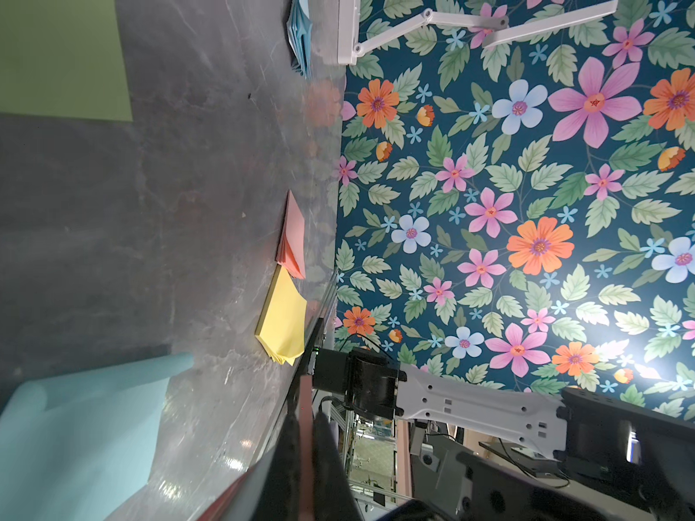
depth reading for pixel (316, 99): 376 millimetres.
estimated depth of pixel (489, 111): 638 millimetres.
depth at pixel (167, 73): 119 millimetres.
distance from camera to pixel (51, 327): 81 millimetres.
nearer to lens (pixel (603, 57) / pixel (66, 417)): Pixel (66, 417).
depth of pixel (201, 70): 143 millimetres.
